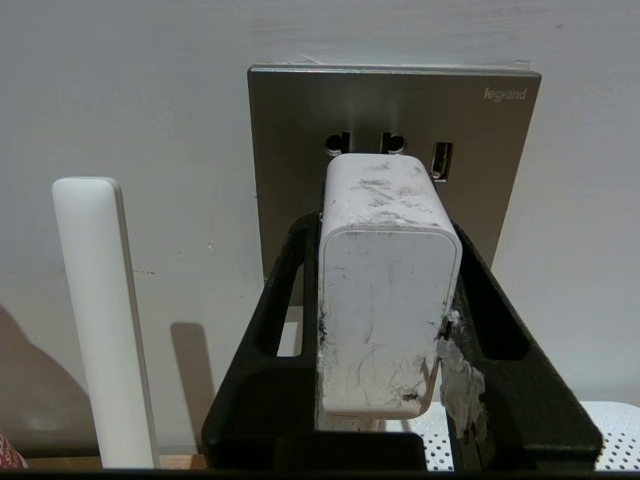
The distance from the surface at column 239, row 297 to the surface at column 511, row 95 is 12.6 cm.
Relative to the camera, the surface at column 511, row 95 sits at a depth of 13.3 cm.
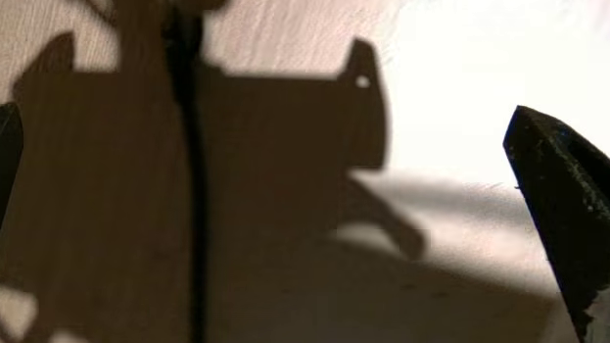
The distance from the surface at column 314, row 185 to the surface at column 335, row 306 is 5.2 cm.
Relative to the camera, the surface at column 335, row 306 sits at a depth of 26.6 cm.
